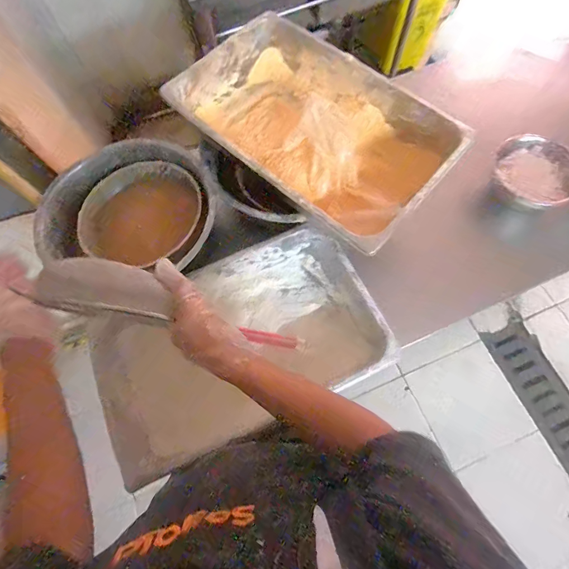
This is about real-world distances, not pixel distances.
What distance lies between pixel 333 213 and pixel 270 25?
0.47m

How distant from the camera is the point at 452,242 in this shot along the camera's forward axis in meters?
1.04

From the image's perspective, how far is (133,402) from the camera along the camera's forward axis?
0.64 meters

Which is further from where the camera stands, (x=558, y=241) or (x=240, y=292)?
(x=558, y=241)

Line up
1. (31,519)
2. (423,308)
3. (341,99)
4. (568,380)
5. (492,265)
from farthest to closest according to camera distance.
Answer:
(568,380)
(423,308)
(492,265)
(341,99)
(31,519)

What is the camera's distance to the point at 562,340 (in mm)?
1517

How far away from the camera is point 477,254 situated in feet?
3.31

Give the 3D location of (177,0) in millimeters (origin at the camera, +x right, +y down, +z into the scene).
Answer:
(-485, -1285, 1506)

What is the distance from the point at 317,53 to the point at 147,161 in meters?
0.47

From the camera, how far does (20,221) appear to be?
70.6 cm

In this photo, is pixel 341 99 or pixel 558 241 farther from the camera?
pixel 558 241

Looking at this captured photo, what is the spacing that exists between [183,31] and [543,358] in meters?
2.25

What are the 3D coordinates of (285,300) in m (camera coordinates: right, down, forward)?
(0.003, 0.037, 0.752)

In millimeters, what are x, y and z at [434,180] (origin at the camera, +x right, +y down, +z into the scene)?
(258, -179, 575)

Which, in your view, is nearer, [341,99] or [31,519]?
[31,519]

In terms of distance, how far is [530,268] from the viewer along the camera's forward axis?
933 mm

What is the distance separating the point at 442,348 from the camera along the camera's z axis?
4.985ft

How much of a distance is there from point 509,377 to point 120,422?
165.5cm

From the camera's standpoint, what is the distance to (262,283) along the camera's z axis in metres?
0.76

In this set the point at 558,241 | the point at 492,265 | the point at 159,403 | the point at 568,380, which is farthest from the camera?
the point at 568,380

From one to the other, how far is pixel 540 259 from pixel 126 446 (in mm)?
1093

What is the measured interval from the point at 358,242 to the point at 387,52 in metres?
1.67

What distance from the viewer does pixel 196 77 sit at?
2.283 ft
